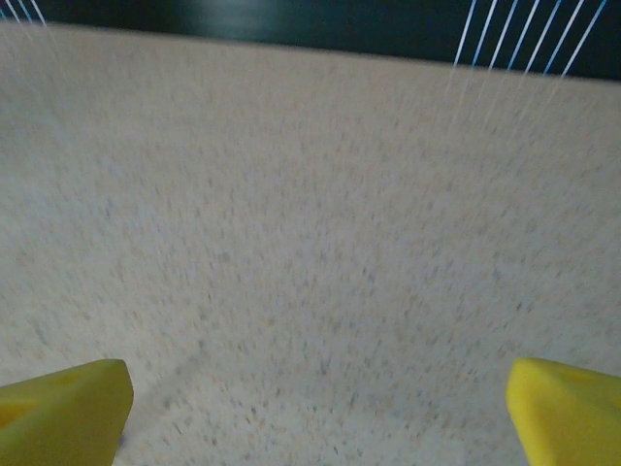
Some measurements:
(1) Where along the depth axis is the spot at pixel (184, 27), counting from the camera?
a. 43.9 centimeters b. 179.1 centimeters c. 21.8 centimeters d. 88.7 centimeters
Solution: a
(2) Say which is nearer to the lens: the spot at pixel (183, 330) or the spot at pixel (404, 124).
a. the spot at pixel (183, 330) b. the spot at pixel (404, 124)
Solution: a
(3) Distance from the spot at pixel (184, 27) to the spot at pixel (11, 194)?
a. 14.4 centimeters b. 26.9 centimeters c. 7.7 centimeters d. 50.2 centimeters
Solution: b
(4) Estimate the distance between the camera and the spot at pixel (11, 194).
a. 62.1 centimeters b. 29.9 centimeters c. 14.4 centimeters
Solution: b
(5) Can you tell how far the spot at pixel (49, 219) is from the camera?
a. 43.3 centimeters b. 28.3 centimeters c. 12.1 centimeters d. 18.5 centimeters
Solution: b
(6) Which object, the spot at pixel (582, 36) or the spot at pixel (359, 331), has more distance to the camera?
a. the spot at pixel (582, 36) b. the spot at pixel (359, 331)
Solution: a
